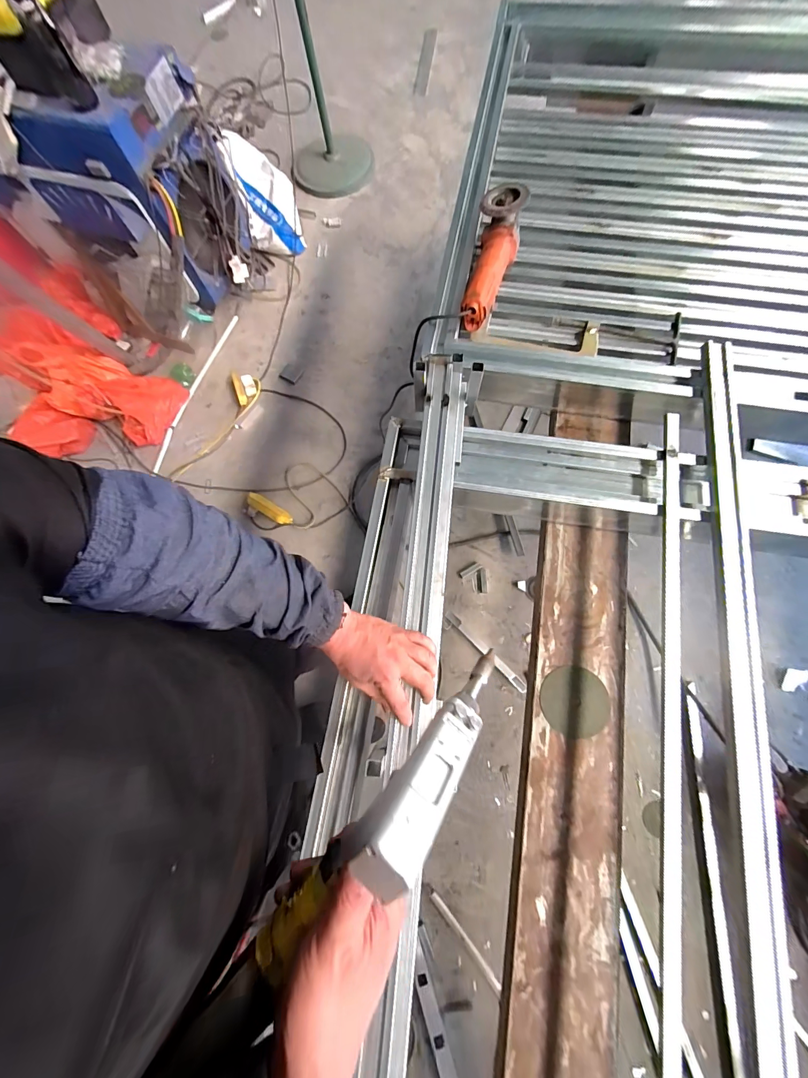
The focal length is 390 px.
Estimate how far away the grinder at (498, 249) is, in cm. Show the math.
Opposite edges: (508, 182), (478, 331)
Physical size ~ 30.4 cm
Size in the image = sqrt((508 - 478)**2 + (331 - 182)**2) = 152 px
Depth = focal length * physical size / size in the image = 390 * 30.4 / 152 = 78.0 cm
